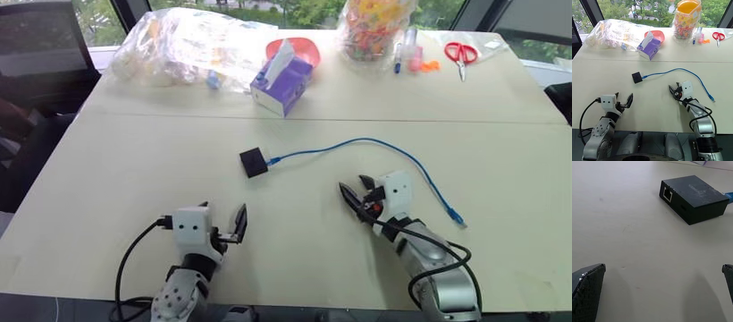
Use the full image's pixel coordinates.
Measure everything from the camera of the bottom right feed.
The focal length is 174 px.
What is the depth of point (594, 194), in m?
0.169
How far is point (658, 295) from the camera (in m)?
0.109
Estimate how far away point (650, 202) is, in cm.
18.1
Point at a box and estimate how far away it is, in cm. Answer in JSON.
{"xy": [694, 197], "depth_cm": 16.4}
